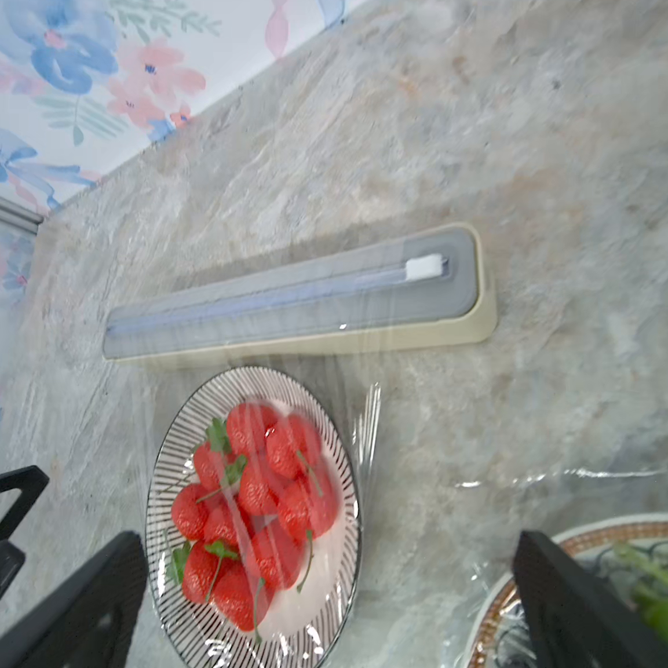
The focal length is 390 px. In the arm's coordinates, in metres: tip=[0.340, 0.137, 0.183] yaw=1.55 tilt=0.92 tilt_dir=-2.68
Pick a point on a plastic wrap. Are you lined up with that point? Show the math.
Plastic wrap: at (365, 415)
Where the gripper would land, going straight down: (486, 503)
Error right in the image ≈ -0.081 m
Error up in the image ≈ 0.052 m
Image right, in the arm's axes = (cos(yaw), sin(yaw)) = (cos(1.55), sin(1.55)) = (0.021, 1.000)
Image up, in the arm's axes = (-sin(yaw), cos(yaw)) = (-1.000, 0.021)
Move = error right × image right + error up × image up = -0.081 × (0.021, 1.000) + 0.052 × (-1.000, 0.021) = (-0.054, -0.080) m
Target = tip + move = (0.340, 0.137) + (-0.054, -0.080) = (0.286, 0.057) m
Distance to move = √((-0.054)² + (-0.080)²) = 0.097 m
Lined up (within 0.02 m)? 0.097 ≥ 0.02, so no
